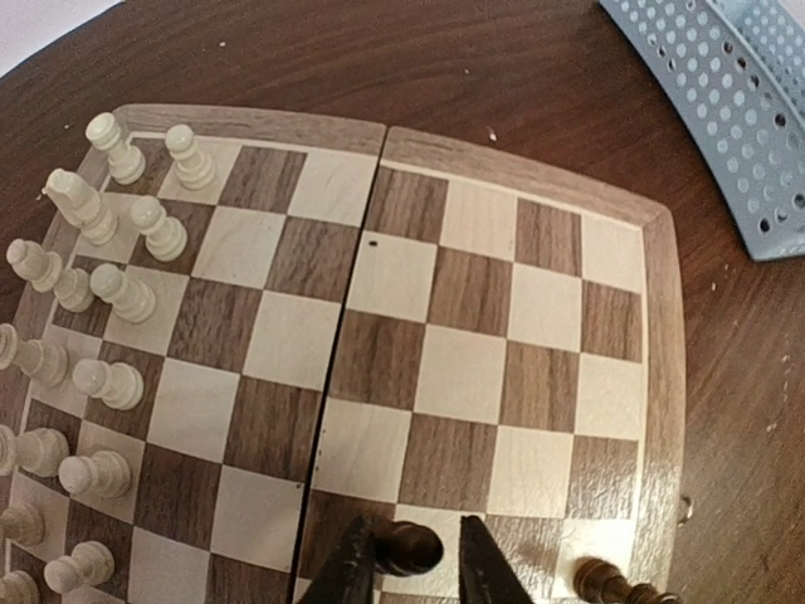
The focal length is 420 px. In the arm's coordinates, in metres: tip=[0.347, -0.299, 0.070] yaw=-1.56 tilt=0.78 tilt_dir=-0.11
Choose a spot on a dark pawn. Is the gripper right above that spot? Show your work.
Dark pawn: at (599, 581)
Where the gripper would land: (418, 533)
Gap right in the picture ≈ 0.066 m
Gap up in the picture ≈ -0.029 m
Picture right, in the arm's axes = (cos(yaw), sin(yaw)) = (cos(-1.56), sin(-1.56)) = (0.011, -1.000)
Picture up, in the arm's axes = (-sin(yaw), cos(yaw)) = (1.000, 0.011)
Move = gap right × picture right + gap up × picture up = 0.066 × (0.011, -1.000) + (-0.029) × (1.000, 0.011) = (-0.028, -0.066) m
New position = tip + move = (0.347, -0.299) + (-0.028, -0.066) = (0.319, -0.365) m
Distance to move = √((-0.028)² + (-0.066)²) = 0.072 m
Lined up (within 0.02 m)? 0.072 ≥ 0.02, so no
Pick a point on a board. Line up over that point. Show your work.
Board: at (411, 326)
Where the gripper would land: (418, 533)
Gap right in the picture ≈ 0.002 m
Gap up in the picture ≈ 0.063 m
Picture right, in the arm's axes = (cos(yaw), sin(yaw)) = (cos(-1.56), sin(-1.56)) = (0.011, -1.000)
Picture up, in the arm's axes = (-sin(yaw), cos(yaw)) = (1.000, 0.011)
Move = gap right × picture right + gap up × picture up = 0.002 × (0.011, -1.000) + 0.063 × (1.000, 0.011) = (0.063, -0.001) m
New position = tip + move = (0.347, -0.299) + (0.063, -0.001) = (0.410, -0.300) m
Distance to move = √(0.063² + (-0.001)²) = 0.063 m
Already lined up (within 0.02 m)? 0.063 ≥ 0.02, so no
